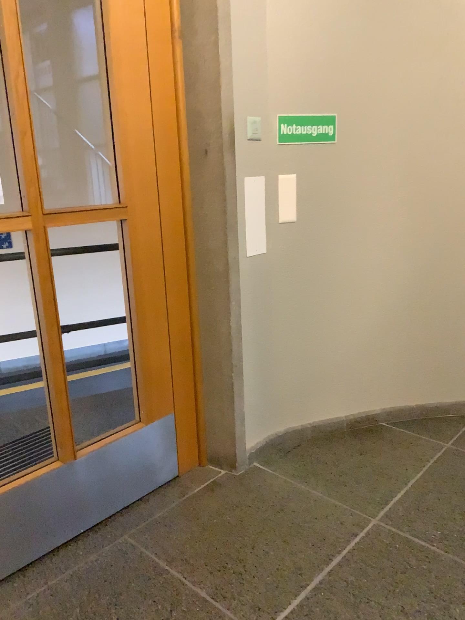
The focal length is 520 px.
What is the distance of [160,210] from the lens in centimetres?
205

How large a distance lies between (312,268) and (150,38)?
3.89 feet

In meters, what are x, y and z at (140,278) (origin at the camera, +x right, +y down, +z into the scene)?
(-0.35, -0.10, 1.99)

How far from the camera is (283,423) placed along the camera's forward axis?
2566 millimetres

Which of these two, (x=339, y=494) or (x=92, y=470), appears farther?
(x=339, y=494)

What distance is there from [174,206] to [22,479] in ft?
3.77

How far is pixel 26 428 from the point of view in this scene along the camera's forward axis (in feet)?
9.34

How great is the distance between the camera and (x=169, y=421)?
225 centimetres

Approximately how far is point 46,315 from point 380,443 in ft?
5.55

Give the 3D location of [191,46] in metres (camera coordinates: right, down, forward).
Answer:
(-0.15, -0.96, 1.92)

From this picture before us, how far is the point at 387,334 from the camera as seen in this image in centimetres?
265

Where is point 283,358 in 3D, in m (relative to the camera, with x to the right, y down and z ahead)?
(0.25, 0.27, 2.48)

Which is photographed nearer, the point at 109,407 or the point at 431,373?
the point at 431,373

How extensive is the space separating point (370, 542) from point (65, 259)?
209cm

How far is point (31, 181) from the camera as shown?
1.65 meters

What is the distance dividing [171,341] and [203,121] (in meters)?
0.90

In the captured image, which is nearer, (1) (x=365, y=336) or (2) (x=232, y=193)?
(2) (x=232, y=193)

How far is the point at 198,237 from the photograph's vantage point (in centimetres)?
211

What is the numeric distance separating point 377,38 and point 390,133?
41 cm

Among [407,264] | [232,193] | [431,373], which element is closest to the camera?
[232,193]

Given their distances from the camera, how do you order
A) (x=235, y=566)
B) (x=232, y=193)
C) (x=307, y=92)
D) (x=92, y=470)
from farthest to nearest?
(x=307, y=92) > (x=232, y=193) > (x=92, y=470) > (x=235, y=566)

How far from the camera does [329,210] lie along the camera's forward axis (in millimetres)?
2393

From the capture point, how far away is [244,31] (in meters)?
2.04
